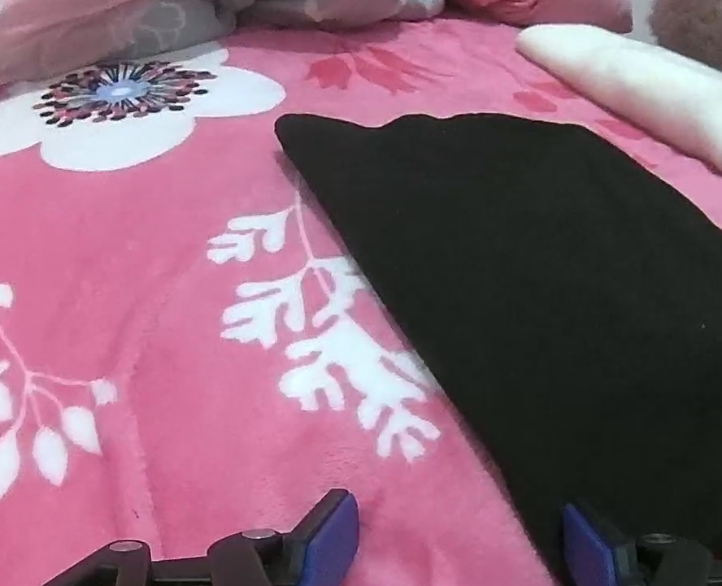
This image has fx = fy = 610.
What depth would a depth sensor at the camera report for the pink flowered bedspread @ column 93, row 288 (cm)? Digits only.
21.9
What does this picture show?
A gripper is over a bed with a pink floral cover, on which a piece of black fabric lies near a rolled or folded white item.
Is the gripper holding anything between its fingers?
No, nothing is between its fingers.
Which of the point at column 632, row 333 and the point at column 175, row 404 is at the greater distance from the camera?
point at column 632, row 333
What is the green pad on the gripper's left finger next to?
That pad is blue, not green.
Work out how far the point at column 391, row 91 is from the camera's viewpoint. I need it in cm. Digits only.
44.8
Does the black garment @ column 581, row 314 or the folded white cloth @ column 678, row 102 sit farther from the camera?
folded white cloth
